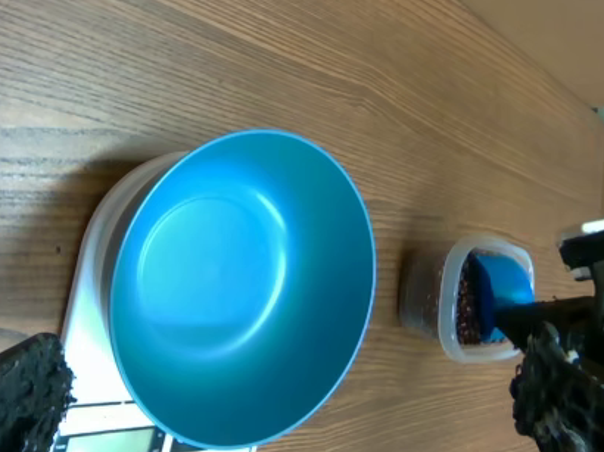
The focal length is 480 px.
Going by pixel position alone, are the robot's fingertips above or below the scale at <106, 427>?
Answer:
Above.
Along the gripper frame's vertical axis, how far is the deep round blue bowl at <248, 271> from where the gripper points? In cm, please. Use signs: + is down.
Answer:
11.5
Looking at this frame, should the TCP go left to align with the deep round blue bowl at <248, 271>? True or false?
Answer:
True.
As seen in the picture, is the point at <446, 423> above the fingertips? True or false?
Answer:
False.
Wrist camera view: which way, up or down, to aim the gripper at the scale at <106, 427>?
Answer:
down
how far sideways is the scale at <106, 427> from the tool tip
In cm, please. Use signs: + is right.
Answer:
-11.6
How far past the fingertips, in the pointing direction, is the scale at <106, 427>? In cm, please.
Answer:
12.0
